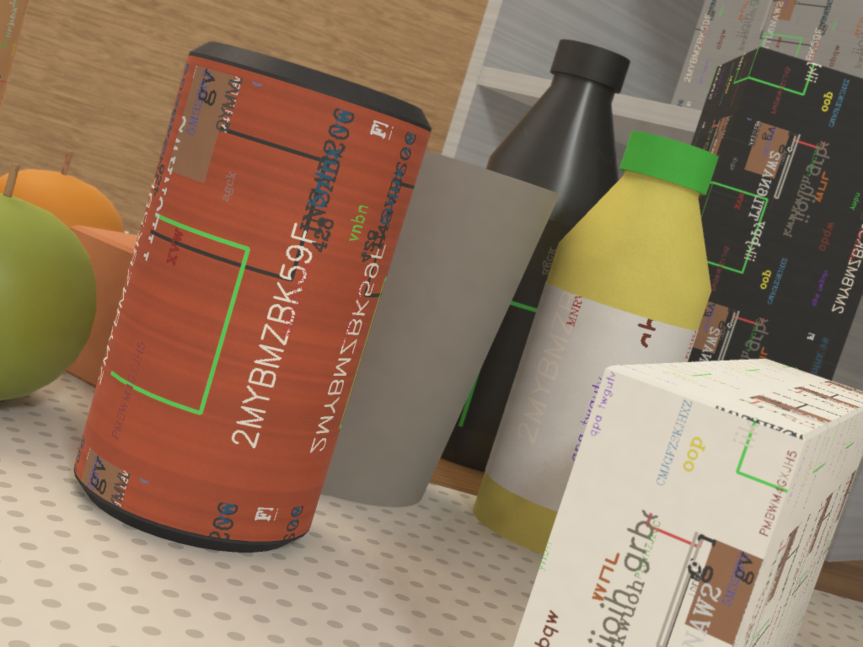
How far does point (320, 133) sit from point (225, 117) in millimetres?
23

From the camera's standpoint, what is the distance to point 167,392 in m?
0.285

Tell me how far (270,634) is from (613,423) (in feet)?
0.311

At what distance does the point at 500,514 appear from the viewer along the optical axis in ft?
1.269

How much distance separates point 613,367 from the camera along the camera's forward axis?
8.50 inches

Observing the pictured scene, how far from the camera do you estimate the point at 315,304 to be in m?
0.287

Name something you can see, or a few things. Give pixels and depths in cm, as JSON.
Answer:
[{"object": "can", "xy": [249, 301], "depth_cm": 28.1}]

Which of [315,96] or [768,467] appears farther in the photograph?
[315,96]

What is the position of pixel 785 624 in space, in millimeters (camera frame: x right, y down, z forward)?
(93, 79, 306)

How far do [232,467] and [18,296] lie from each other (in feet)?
0.295

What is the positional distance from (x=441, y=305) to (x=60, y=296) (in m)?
0.113

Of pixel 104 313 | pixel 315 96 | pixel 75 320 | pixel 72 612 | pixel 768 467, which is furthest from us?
pixel 104 313

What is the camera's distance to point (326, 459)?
0.311 meters

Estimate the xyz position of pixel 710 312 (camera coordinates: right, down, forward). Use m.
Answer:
(0.108, -0.004, 0.451)

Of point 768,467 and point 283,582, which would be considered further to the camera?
point 283,582

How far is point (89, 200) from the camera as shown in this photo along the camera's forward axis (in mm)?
477

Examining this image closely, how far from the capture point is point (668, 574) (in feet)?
0.689

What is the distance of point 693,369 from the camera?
25.8 cm
